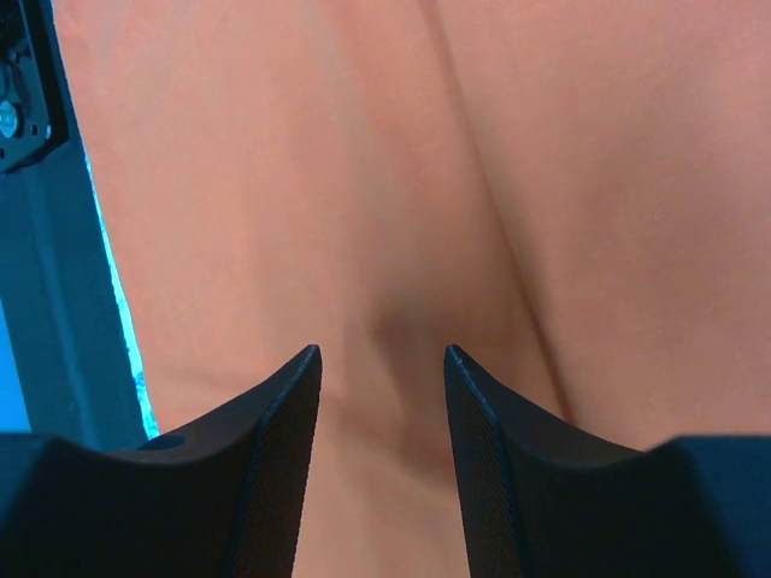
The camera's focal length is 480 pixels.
To line up with the orange cloth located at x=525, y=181, the gripper must shift right.
The forward offset of the orange cloth from the gripper's fingertips along the gripper's pointing direction is 3.6 centimetres.
